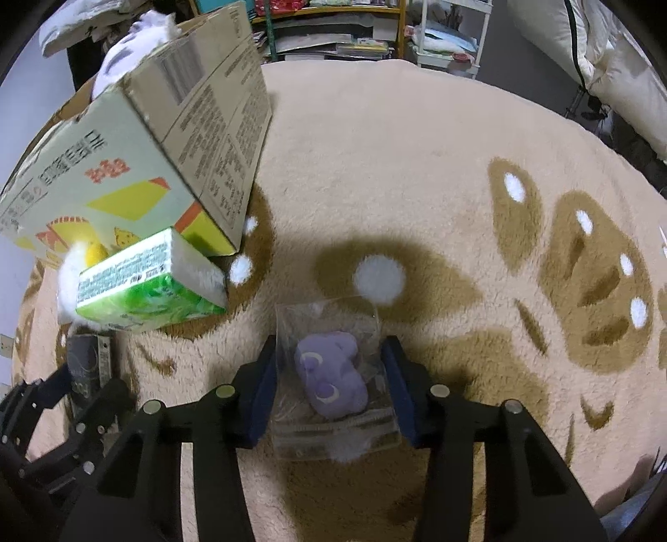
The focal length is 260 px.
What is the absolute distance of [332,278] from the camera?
0.432 ft

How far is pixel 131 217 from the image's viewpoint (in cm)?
9.2

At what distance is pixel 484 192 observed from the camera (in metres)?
0.144

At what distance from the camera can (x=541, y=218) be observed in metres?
0.132

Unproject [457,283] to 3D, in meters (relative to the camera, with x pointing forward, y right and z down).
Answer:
(0.125, 0.066, 0.004)

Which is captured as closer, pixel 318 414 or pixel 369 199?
pixel 318 414

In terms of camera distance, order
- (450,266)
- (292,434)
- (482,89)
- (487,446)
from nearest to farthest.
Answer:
(487,446) < (292,434) < (450,266) < (482,89)

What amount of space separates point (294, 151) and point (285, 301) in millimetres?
111

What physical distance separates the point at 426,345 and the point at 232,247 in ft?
0.368

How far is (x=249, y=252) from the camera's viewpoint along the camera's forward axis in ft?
0.462

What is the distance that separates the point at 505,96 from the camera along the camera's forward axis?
21.3 centimetres

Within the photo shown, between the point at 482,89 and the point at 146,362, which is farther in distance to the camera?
the point at 482,89

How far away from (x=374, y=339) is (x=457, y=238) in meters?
0.074

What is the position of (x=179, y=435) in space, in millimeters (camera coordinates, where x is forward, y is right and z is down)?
(60, -49, 51)

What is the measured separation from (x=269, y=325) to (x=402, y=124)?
17.9 centimetres

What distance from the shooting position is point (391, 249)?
0.135 m

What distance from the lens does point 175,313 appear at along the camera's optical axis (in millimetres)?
108

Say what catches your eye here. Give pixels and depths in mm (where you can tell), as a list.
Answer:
- small purple plush [334, 375]: 104 mm
- clear plastic bag [334, 430]
